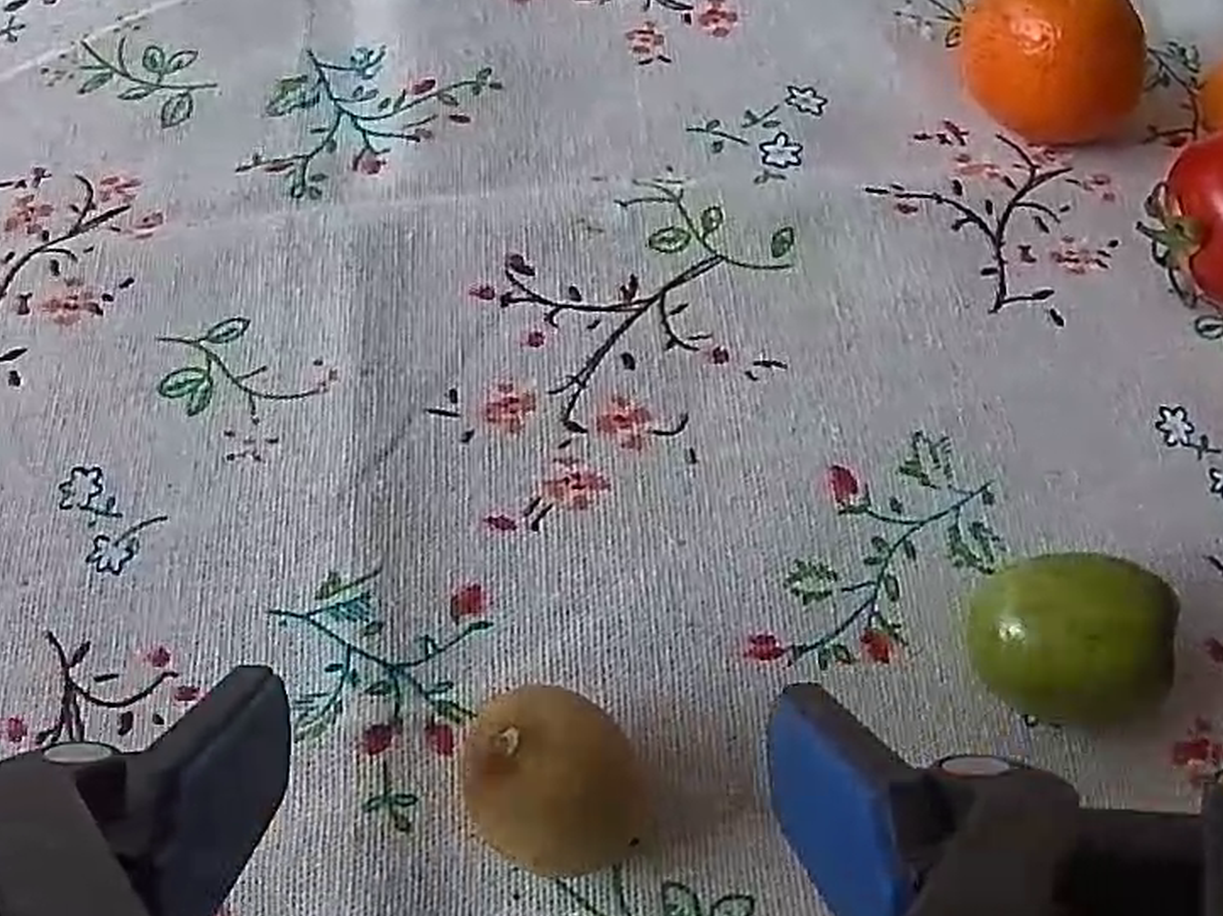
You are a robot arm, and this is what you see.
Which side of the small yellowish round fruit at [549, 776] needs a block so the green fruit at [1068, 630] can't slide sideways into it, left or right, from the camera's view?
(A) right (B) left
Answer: A
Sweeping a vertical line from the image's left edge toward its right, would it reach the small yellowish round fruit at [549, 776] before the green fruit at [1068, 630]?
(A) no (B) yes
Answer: B
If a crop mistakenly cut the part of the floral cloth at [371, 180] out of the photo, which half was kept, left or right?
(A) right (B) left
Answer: A
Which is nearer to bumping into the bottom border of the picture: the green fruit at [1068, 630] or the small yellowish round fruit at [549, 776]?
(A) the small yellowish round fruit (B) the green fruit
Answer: A
